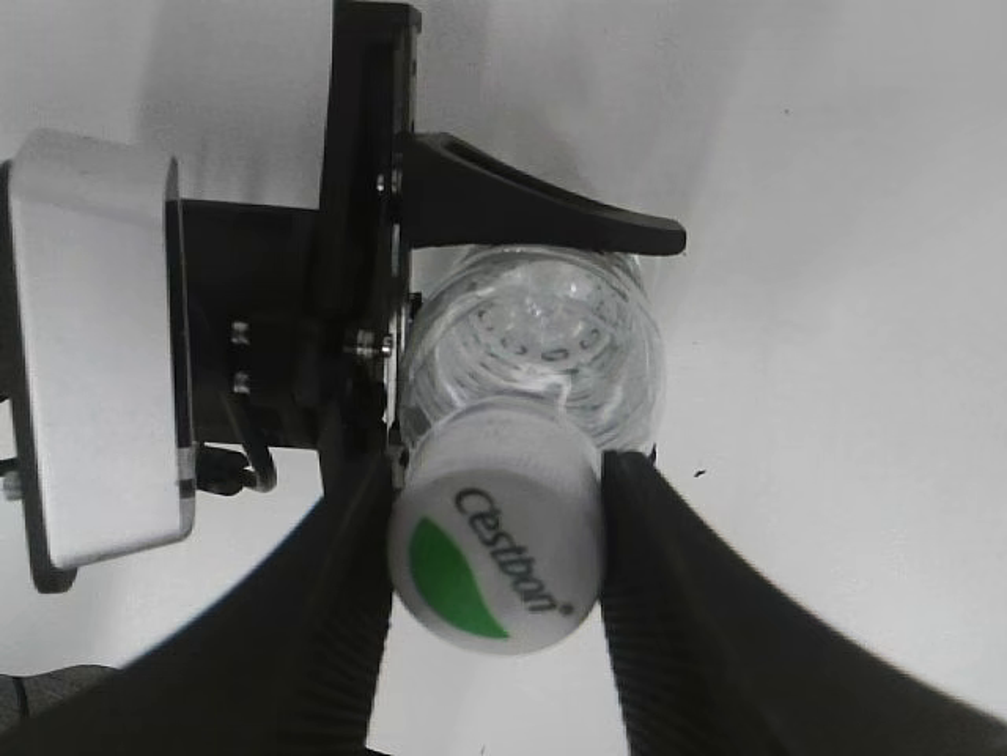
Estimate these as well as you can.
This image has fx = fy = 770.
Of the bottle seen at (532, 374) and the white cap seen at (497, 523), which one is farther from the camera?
bottle
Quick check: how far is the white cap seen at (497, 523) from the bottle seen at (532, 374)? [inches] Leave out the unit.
2.5
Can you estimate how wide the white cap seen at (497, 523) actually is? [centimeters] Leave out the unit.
2.9
